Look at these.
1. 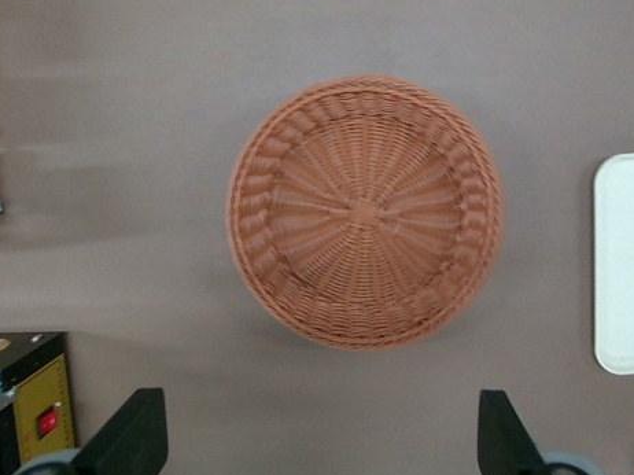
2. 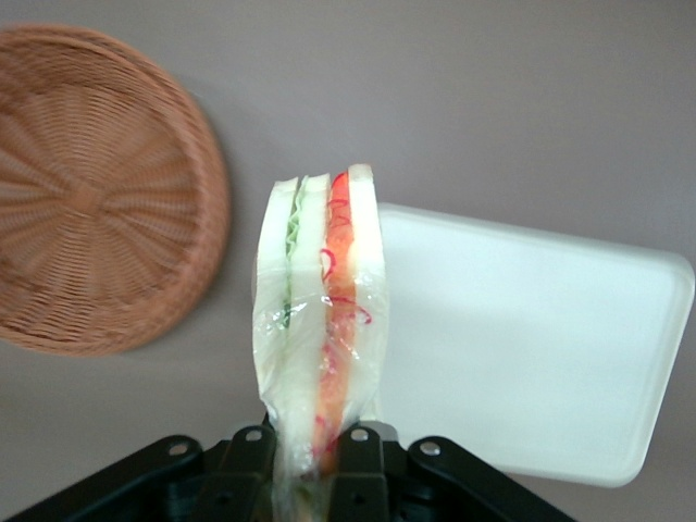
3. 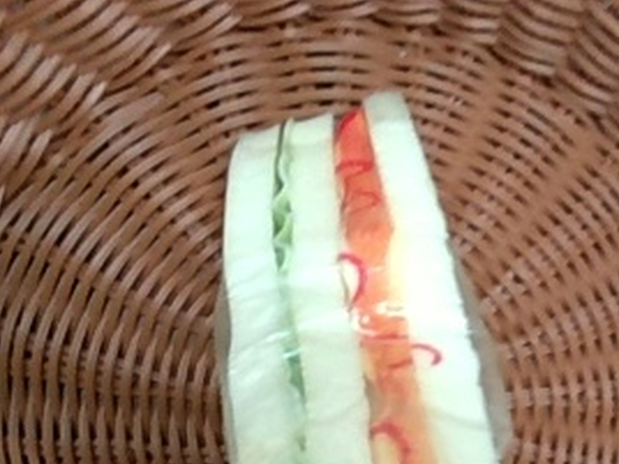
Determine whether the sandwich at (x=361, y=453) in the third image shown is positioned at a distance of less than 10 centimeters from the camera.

Nope.

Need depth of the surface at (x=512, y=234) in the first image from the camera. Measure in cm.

60.5

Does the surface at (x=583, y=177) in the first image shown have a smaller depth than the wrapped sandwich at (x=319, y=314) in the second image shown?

Nope.

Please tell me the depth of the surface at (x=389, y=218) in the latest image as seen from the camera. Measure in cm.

20.7

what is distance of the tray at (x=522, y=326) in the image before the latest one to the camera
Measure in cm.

46.2

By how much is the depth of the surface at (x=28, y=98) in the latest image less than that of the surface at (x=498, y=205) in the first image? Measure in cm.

30.0

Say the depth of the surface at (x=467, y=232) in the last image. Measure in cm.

24.9

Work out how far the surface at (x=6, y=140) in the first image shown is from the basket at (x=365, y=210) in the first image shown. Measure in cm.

41.6

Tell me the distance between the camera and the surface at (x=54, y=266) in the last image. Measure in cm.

25.7

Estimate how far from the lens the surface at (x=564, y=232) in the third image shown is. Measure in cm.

24.9

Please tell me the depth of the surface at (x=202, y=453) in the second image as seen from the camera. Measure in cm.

11.4

